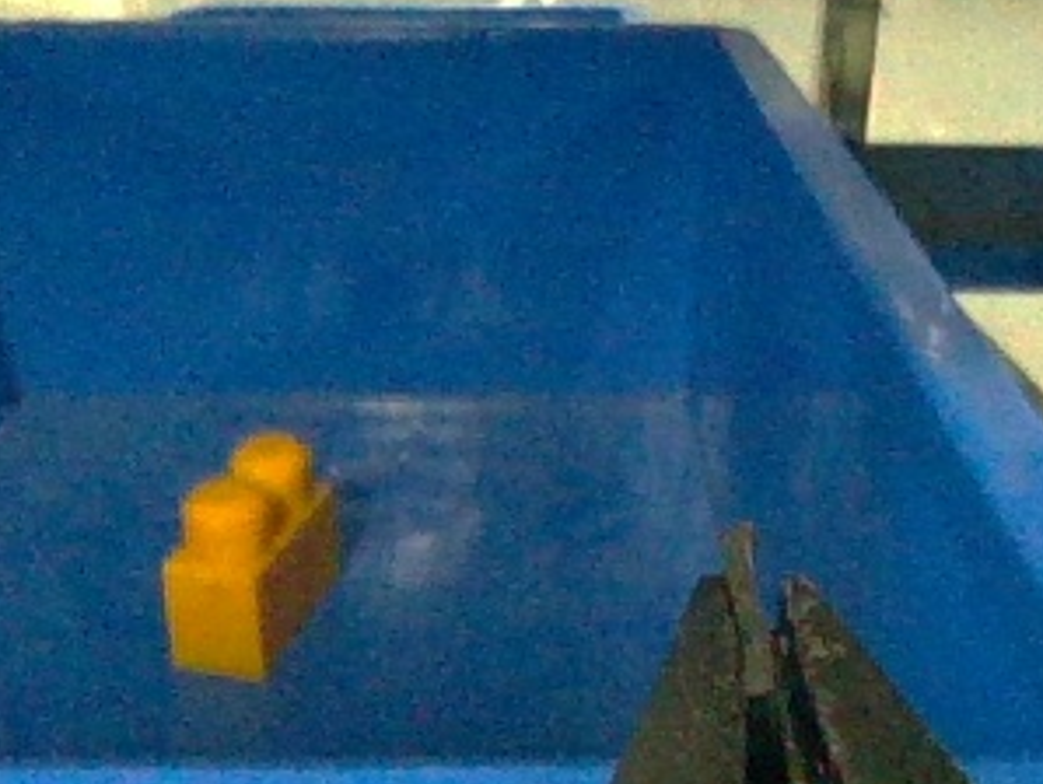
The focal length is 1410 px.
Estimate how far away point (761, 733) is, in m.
0.087
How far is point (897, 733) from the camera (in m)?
0.081
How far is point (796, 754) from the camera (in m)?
0.085
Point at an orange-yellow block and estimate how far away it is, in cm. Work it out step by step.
Position in the image: (250, 572)
Edges: (250, 439), (250, 677)
Span in the image = 677 - 439 = 238 px
True span: about 7.6 cm
Distance from the camera = focal length * true span / span in the image = 1410 * 7.6 / 238 = 45.0 cm
